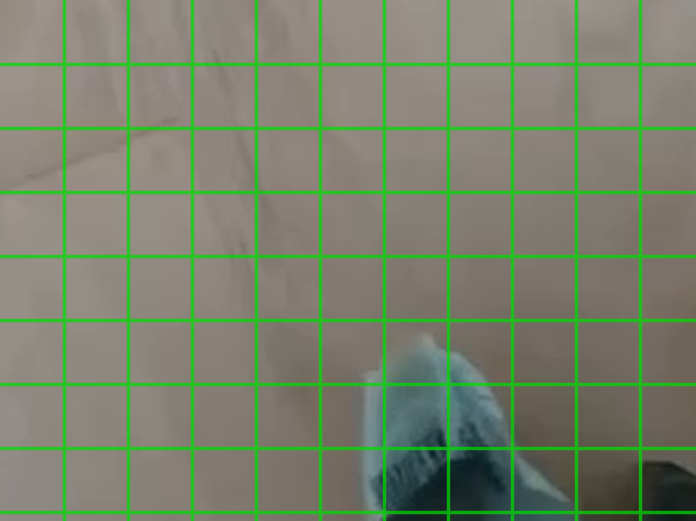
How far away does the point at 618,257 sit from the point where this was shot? approx. 9.9 cm
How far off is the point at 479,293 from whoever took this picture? approx. 10.4 cm
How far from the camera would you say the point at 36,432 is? approx. 12.1 cm
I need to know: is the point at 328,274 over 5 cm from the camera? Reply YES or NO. YES
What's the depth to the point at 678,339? approx. 9.8 cm
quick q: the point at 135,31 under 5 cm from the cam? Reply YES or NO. NO
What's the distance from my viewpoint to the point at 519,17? approx. 9.9 cm
